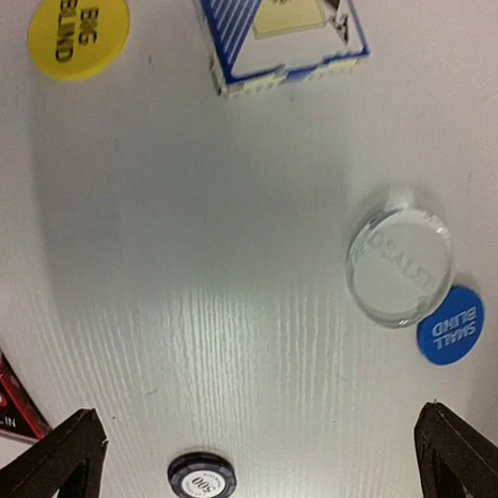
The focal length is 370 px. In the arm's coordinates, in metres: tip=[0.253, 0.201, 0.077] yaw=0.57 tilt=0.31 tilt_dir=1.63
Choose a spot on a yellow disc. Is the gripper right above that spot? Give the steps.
Yellow disc: at (79, 27)
Going straight down, the gripper lands at: (230, 323)
Gap right in the image ≈ -0.067 m
Gap up in the image ≈ 0.143 m
Image right, in the arm's axes = (cos(yaw), sin(yaw)) = (cos(0.57), sin(0.57)) = (0.842, 0.540)
Image up, in the arm's axes = (-sin(yaw), cos(yaw)) = (-0.540, 0.842)
Move = gap right × image right + gap up × image up = -0.067 × (0.842, 0.540) + 0.143 × (-0.540, 0.842) = (-0.134, 0.084) m
New position = tip + move = (0.253, 0.201) + (-0.134, 0.084) = (0.119, 0.285) m
Length of the move = √((-0.134)² + 0.084²) = 0.158 m
Lined up (within 0.02 m)? 0.158 ≥ 0.02, so no
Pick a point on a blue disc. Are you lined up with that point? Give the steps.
Blue disc: at (450, 332)
Going straight down, the gripper lands at: (230, 323)
Gap right in the image ≈ 0.128 m
Gap up in the image ≈ -0.019 m
Image right, in the arm's axes = (cos(yaw), sin(yaw)) = (cos(0.57), sin(0.57)) = (0.842, 0.540)
Image up, in the arm's axes = (-sin(yaw), cos(yaw)) = (-0.540, 0.842)
Move = gap right × image right + gap up × image up = 0.128 × (0.842, 0.540) + (-0.019) × (-0.540, 0.842) = (0.118, 0.053) m
New position = tip + move = (0.253, 0.201) + (0.118, 0.053) = (0.371, 0.254) m
Length of the move = √(0.118² + 0.053²) = 0.129 m
Lined up (within 0.02 m)? 0.129 ≥ 0.02, so no
